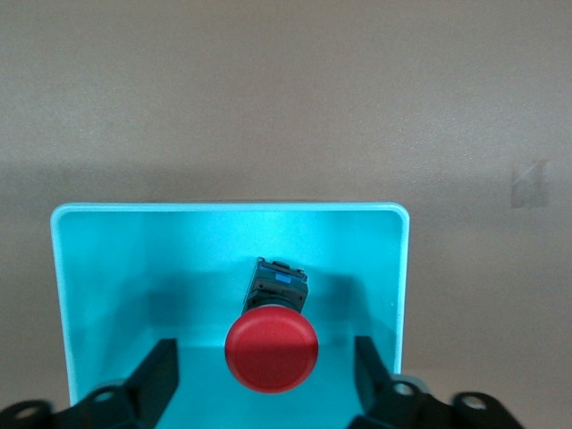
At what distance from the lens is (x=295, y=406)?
0.572ft

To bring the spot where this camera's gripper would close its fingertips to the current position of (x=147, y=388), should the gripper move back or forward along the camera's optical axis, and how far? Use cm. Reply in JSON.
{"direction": "back", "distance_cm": 4.4}

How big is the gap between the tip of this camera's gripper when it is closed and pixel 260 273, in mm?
38

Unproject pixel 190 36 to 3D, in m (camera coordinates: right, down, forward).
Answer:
(-0.054, -0.101, 0.190)

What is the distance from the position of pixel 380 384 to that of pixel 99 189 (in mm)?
180

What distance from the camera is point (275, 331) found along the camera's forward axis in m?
0.138

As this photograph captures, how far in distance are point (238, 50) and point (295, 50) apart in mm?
32

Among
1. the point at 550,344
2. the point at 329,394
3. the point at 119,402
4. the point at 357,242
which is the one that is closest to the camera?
the point at 119,402

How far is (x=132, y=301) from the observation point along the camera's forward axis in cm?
19.3

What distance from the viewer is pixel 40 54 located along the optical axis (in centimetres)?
18.9

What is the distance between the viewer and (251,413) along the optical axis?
0.554 feet

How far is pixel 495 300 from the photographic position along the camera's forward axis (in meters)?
0.223

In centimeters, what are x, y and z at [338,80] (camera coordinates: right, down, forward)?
(2.8, -7.9, 19.7)

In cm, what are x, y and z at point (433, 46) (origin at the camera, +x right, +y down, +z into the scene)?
(8.2, -9.9, 19.6)

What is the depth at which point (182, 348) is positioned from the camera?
0.217 metres

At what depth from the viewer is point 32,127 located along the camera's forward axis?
194 mm

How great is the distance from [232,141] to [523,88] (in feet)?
0.570

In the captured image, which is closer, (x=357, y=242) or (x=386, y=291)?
(x=386, y=291)

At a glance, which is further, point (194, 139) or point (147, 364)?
point (194, 139)

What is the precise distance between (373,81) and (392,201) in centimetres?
7.1

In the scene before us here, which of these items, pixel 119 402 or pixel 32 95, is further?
pixel 32 95

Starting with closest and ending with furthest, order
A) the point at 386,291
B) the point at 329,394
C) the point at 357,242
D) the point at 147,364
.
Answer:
1. the point at 147,364
2. the point at 386,291
3. the point at 329,394
4. the point at 357,242

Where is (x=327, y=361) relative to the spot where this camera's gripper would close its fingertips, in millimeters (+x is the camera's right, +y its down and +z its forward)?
(34, 24, 44)

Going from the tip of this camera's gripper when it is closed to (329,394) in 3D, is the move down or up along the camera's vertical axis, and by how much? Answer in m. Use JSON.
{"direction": "down", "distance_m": 0.031}

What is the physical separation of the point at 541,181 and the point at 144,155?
240mm

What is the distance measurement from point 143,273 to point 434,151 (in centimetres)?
18.8

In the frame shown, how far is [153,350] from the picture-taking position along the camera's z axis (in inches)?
5.46
